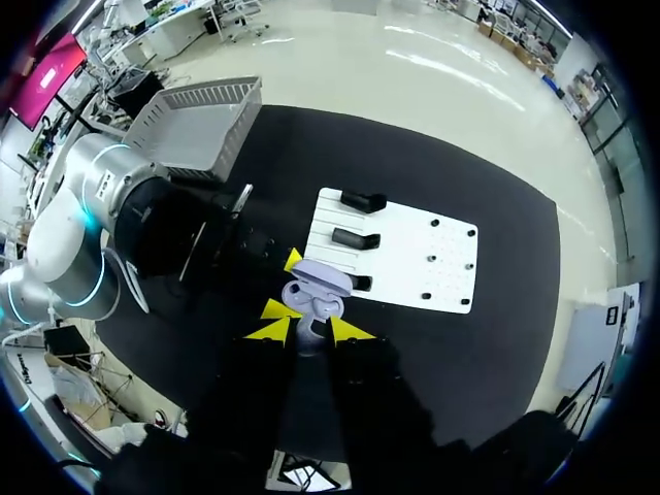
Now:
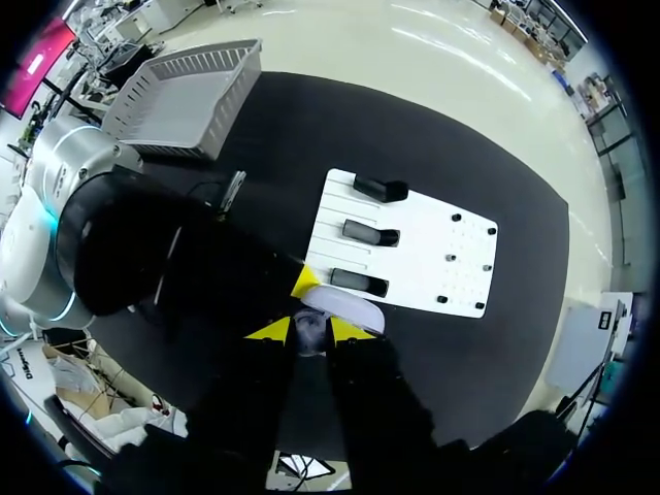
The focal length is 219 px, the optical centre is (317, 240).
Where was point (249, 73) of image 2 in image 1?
[252, 107]
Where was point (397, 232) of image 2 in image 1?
[377, 236]
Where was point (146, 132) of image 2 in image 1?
[163, 155]
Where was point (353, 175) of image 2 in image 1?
[340, 192]
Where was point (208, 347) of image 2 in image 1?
[215, 343]
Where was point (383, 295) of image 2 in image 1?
[368, 289]
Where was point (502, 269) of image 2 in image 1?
[487, 268]
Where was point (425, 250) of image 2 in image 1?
[407, 252]
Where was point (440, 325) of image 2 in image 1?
[426, 320]
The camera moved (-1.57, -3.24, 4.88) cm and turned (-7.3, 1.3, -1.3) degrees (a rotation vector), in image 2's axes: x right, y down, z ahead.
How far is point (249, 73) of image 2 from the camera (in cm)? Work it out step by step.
In image 1: (252, 107)
Lens distortion: too large to triangulate
Estimated depth ~ 27.4 cm
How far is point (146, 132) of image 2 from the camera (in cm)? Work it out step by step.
In image 1: (163, 155)
Lens distortion: too large to triangulate
Estimated depth ~ 30.9 cm
